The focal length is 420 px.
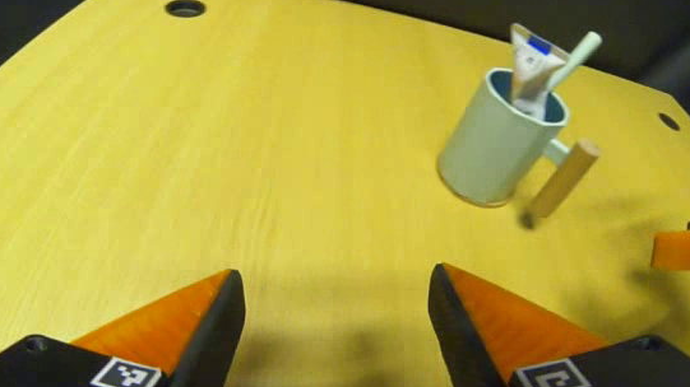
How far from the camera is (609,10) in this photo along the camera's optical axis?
1.585 feet

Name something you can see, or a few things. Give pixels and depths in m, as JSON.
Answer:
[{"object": "cup", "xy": [492, 148], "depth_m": 0.285}, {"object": "tabletop", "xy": [139, 173], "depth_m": 0.267}]

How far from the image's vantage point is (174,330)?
0.342 ft

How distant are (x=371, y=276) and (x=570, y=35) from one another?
0.546m

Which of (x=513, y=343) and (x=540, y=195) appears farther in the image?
(x=540, y=195)

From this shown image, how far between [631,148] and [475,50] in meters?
0.278

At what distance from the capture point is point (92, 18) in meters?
0.364

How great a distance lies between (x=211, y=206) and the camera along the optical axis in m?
0.269

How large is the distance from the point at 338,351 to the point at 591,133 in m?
0.441

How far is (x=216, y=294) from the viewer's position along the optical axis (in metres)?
0.128

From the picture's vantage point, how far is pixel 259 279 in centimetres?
24.6

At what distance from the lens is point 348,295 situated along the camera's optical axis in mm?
254

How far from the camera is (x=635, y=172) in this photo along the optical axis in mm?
427

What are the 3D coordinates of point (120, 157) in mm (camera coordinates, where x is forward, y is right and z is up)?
(271, -166, 23)

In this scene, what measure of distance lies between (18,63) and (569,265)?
1.815ft

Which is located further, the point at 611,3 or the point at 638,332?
the point at 611,3

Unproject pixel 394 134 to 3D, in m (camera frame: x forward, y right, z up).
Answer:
(0.369, 0.046, 0.061)
